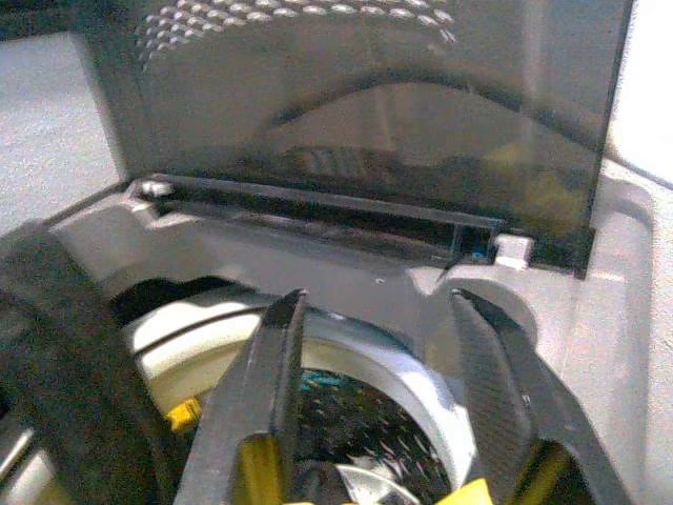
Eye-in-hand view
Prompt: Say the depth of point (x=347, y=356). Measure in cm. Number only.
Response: 44.6

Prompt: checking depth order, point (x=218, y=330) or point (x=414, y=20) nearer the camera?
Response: point (x=414, y=20)

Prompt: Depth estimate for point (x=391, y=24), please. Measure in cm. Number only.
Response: 23.1

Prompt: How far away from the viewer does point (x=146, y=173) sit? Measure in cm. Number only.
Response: 43.8

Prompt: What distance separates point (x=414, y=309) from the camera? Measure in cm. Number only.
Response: 26.7

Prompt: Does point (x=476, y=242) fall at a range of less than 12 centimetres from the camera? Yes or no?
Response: no

